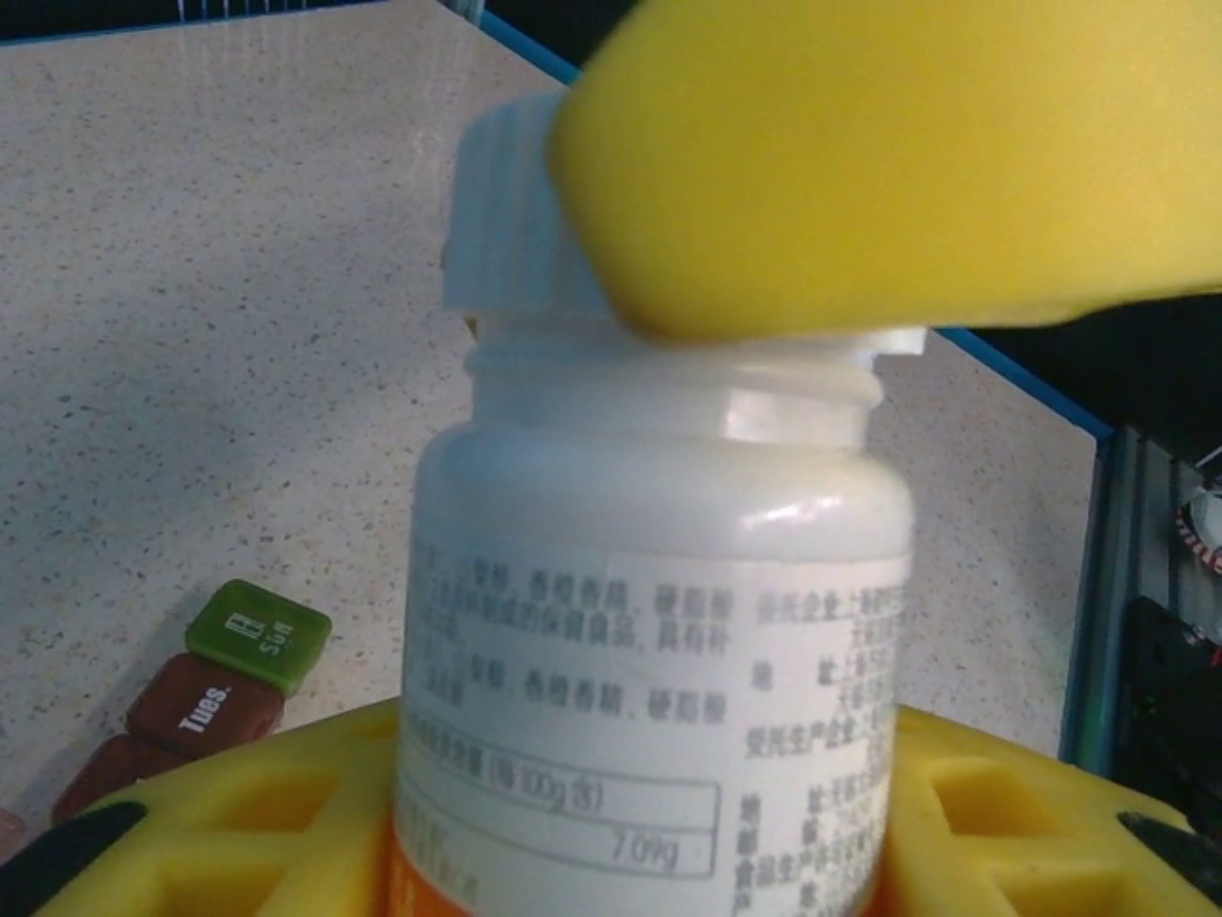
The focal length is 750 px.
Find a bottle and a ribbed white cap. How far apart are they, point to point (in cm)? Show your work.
Bottle: pixel (663, 543), depth ~ 5.0 cm
Ribbed white cap: pixel (516, 258), depth ~ 5.4 cm
Offset in the image plane ~ 2.3 cm
Depth offset = 5.4 - 5.0 = 0.4 cm
Distance = sqrt(offset in the image plane**2 + depth offset**2) = sqrt(2.3**2 + 0.4**2) = 2.3 cm
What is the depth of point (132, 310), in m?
0.346
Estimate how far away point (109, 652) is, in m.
0.252
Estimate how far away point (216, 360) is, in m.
0.345
